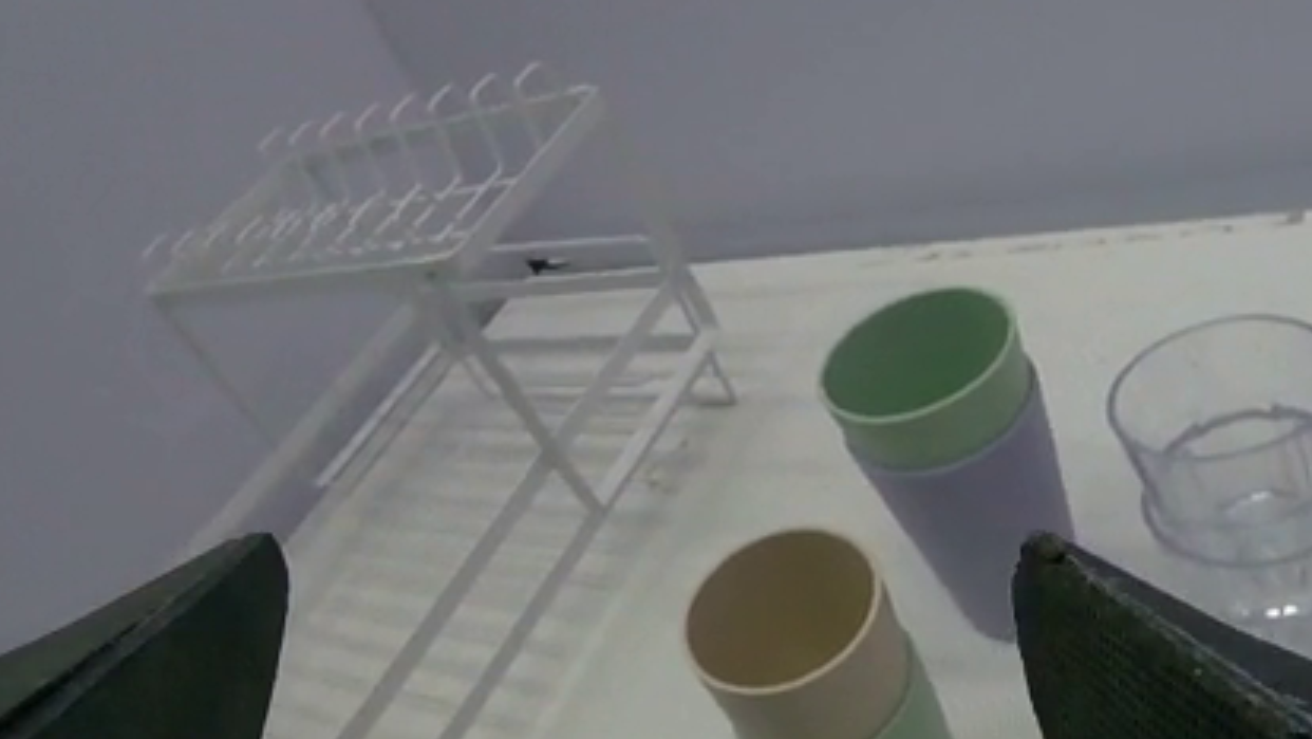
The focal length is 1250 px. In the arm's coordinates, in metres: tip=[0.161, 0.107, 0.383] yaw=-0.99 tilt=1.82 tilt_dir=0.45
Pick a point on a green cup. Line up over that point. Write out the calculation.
Green cup: at (892, 379)
Where the gripper would land: below the picture
Gap right in the picture ≈ 0.002 m
Gap up in the picture ≈ 0.356 m
Picture right, in the arm's axes = (cos(yaw), sin(yaw)) = (cos(-0.99), sin(-0.99)) = (0.549, -0.836)
Picture up, in the arm's axes = (-sin(yaw), cos(yaw)) = (0.836, 0.549)
Move = gap right × picture right + gap up × picture up = 0.002 × (0.549, -0.836) + 0.356 × (0.836, 0.549) = (0.299, 0.194) m
Target = tip + move = (0.161, 0.107) + (0.299, 0.194) = (0.460, 0.301) m
Distance to move = √(0.299² + 0.194²) = 0.356 m
Lined up before the move (within 0.02 m)? 0.356 ≥ 0.02, so no
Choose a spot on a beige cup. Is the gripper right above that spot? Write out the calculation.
Beige cup: at (793, 632)
Where the gripper would land: below the picture
Gap right in the picture ≈ -0.067 m
Gap up in the picture ≈ 0.250 m
Picture right, in the arm's axes = (cos(yaw), sin(yaw)) = (cos(-0.99), sin(-0.99)) = (0.549, -0.836)
Picture up, in the arm's axes = (-sin(yaw), cos(yaw)) = (0.836, 0.549)
Move = gap right × picture right + gap up × picture up = -0.067 × (0.549, -0.836) + 0.250 × (0.836, 0.549) = (0.172, 0.193) m
Target = tip + move = (0.161, 0.107) + (0.172, 0.193) = (0.333, 0.300) m
Distance to move = √(0.172² + 0.193²) = 0.259 m
Lined up (within 0.02 m)? 0.259 ≥ 0.02, so no
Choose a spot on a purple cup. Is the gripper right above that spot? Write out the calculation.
Purple cup: at (968, 512)
Where the gripper would land: below the picture
Gap right in the picture ≈ 0.013 m
Gap up in the picture ≈ 0.291 m
Picture right, in the arm's axes = (cos(yaw), sin(yaw)) = (cos(-0.99), sin(-0.99)) = (0.549, -0.836)
Picture up, in the arm's axes = (-sin(yaw), cos(yaw)) = (0.836, 0.549)
Move = gap right × picture right + gap up × picture up = 0.013 × (0.549, -0.836) + 0.291 × (0.836, 0.549) = (0.250, 0.149) m
Target = tip + move = (0.161, 0.107) + (0.250, 0.149) = (0.411, 0.256) m
Distance to move = √(0.250² + 0.149²) = 0.291 m
Lined up (within 0.02 m)? 0.291 ≥ 0.02, so no
